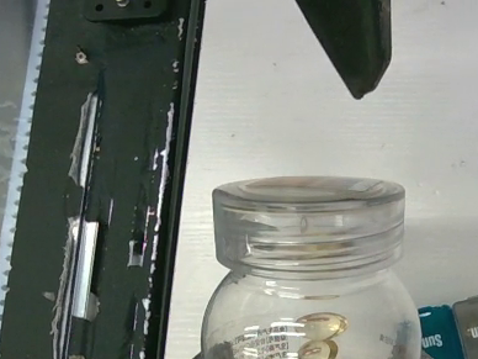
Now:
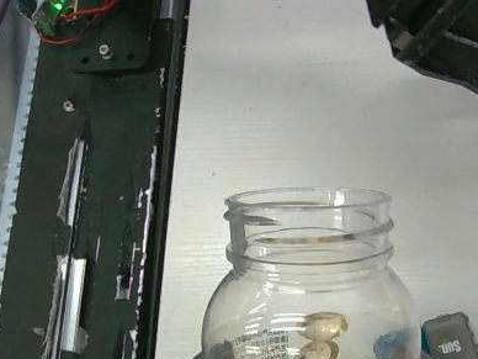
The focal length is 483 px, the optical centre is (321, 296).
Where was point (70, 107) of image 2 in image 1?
[83, 59]
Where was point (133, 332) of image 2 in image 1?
[146, 301]
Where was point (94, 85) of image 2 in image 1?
[108, 35]
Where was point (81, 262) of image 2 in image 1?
[93, 225]
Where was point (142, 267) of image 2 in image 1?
[156, 232]
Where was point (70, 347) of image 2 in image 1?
[81, 313]
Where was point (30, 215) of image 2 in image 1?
[41, 174]
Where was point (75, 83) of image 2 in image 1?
[89, 32]
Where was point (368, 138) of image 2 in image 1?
[401, 101]
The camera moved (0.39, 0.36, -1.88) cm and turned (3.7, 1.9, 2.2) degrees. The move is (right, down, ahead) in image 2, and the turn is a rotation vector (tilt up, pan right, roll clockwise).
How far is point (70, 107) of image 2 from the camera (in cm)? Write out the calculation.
In image 1: (83, 59)
Lens distortion: small
Without the rotation = (83, 59) rotated by (-3.7, -1.9, -2.2) degrees = (62, 102)
Shift in x = 62 - 70 = -8 px, too small to triangulate
Estimated depth: about 38.4 cm
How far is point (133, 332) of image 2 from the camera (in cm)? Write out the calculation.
In image 1: (146, 301)
Lens distortion: small
Without the rotation = (146, 301) rotated by (-3.7, -1.9, -2.2) degrees = (128, 340)
Shift in y = 340 - 332 = 8 px, too small to triangulate
Estimated depth: about 34.5 cm
